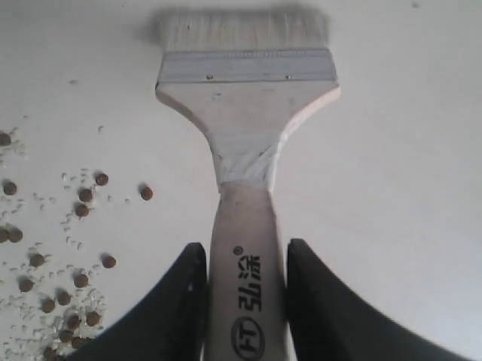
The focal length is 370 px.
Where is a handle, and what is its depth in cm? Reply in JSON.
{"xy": [246, 323], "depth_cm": 9.8}
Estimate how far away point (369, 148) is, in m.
0.238
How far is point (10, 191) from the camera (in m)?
0.235
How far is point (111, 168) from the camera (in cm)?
23.5
